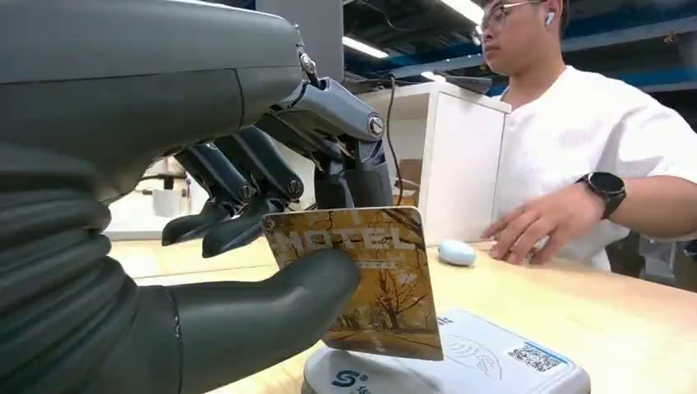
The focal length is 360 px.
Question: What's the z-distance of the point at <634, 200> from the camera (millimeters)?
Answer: Maybe 502 millimeters.

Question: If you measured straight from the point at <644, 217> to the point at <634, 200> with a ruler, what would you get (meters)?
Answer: ~0.028 meters

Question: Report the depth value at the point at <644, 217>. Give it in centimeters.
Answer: Somewhere near 50.3 centimeters.

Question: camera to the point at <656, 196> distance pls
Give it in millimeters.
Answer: Depth: 501 millimeters.

